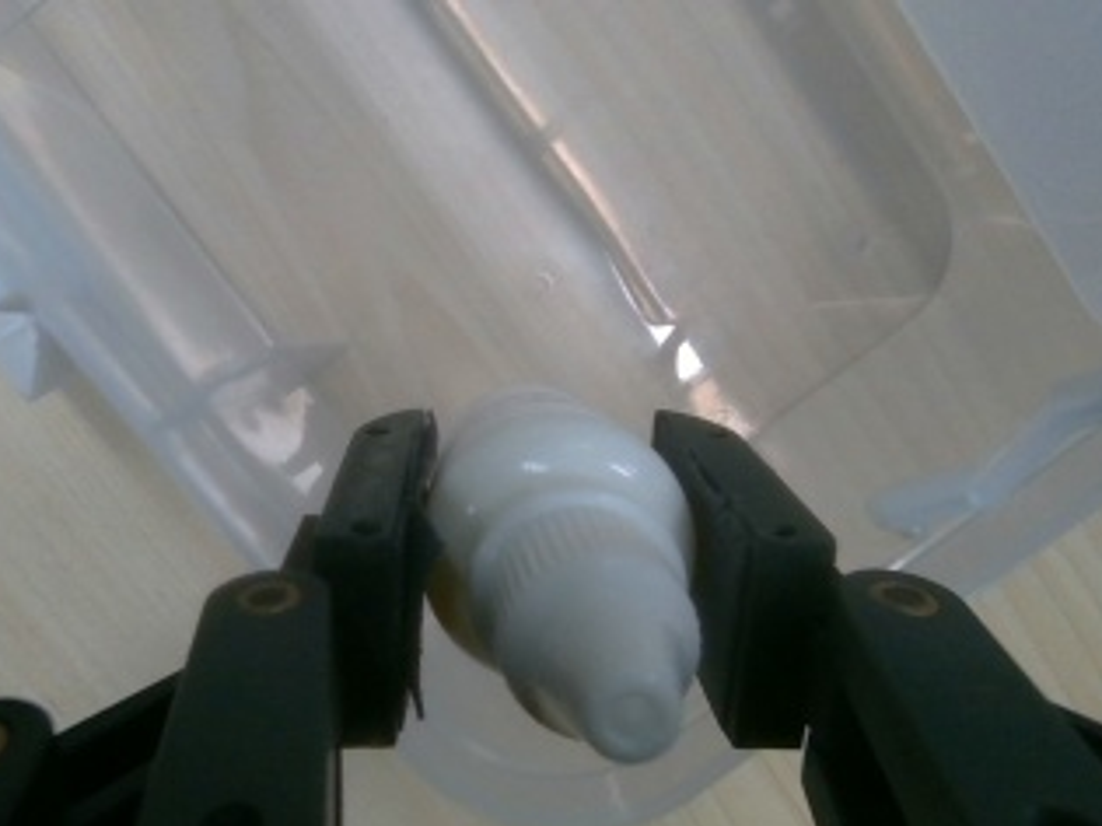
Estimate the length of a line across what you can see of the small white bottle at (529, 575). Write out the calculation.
Real size ≈ 2.8 cm
Edges: (435, 575), (687, 575)
Size in the image = 687 − 435 = 252 px
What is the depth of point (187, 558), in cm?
22.6
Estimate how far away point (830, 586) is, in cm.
7.3
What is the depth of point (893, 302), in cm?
22.4
